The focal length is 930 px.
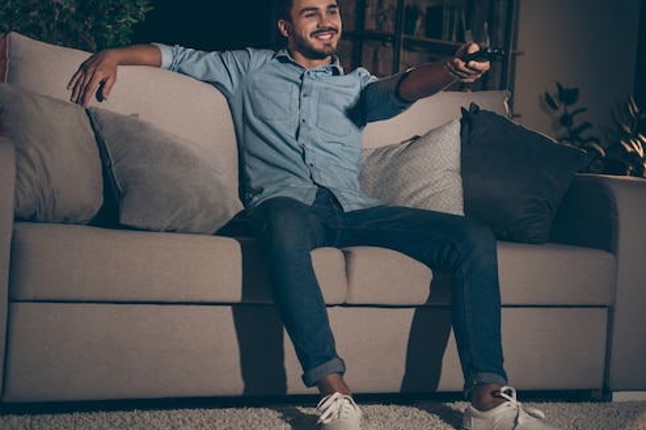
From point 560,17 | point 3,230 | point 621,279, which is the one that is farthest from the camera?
point 560,17

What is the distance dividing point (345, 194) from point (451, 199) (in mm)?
360

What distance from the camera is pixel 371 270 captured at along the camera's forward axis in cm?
226

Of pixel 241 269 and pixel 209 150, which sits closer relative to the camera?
pixel 241 269

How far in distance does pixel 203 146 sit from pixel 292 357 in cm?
73

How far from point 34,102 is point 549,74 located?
188 inches

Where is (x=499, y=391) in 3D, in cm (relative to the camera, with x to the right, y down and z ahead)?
(39, 39, 205)

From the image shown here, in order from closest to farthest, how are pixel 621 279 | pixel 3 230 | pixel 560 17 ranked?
pixel 3 230
pixel 621 279
pixel 560 17

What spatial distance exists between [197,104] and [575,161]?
1.13 meters

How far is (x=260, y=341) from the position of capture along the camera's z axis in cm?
222

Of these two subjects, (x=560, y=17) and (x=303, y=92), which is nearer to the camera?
(x=303, y=92)

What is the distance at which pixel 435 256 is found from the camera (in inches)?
88.6

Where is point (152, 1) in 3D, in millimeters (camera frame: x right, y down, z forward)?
(-1139, -1423, 6160)

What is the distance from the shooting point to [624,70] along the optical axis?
6.67m

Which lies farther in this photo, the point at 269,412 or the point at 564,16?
the point at 564,16

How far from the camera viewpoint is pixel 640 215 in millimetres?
2606

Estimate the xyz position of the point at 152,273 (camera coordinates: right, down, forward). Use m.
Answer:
(-0.38, 0.13, 2.09)

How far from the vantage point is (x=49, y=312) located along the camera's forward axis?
80.1 inches

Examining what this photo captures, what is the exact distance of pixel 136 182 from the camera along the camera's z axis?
2.25 metres

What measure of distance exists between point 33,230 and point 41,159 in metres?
0.24

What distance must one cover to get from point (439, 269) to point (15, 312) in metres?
1.01

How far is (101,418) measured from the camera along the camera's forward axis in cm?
202

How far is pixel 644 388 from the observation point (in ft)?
8.57
